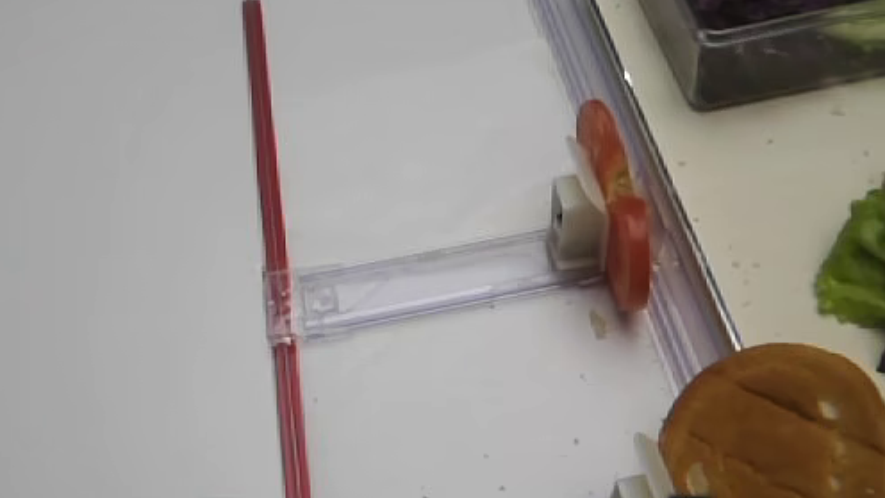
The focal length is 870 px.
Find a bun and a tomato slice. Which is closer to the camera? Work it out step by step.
Bun: at (785, 434), depth ~ 29.1 cm
Tomato slice: at (627, 247), depth ~ 34.1 cm
Compare the depths: 29.1 < 34.1
Answer: bun
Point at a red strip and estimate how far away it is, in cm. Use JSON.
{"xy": [289, 395], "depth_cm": 37.6}
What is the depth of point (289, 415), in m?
0.371
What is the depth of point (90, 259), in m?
0.424
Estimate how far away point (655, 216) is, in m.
0.405
